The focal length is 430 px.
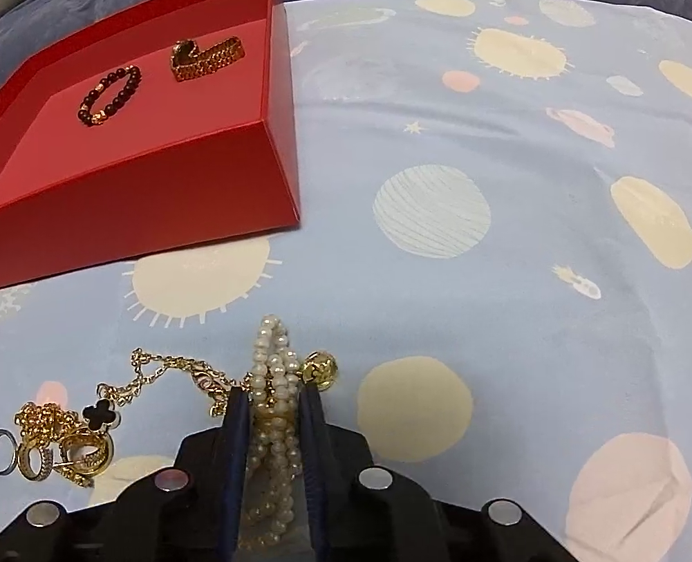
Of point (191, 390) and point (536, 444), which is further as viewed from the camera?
point (191, 390)

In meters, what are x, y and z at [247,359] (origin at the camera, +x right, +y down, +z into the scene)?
(-0.033, 0.026, 0.138)

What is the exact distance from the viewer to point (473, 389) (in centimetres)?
12.4

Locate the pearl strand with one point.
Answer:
(272, 439)

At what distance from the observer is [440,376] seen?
12.8cm

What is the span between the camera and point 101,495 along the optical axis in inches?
4.45

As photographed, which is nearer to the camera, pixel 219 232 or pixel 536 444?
pixel 536 444

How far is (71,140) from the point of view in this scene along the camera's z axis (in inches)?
9.52

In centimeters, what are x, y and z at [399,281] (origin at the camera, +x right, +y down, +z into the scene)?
(1.9, 0.0, 14.9)

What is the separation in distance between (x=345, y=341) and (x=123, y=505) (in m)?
0.088

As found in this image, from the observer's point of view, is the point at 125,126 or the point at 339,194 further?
the point at 125,126

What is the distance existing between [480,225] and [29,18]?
1.042m

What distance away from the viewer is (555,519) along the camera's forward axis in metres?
0.098

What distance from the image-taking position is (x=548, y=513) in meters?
0.099

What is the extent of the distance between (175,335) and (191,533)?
0.307ft

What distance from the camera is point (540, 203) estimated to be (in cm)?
15.9

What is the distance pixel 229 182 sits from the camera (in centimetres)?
14.0

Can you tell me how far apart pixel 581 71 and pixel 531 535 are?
255mm
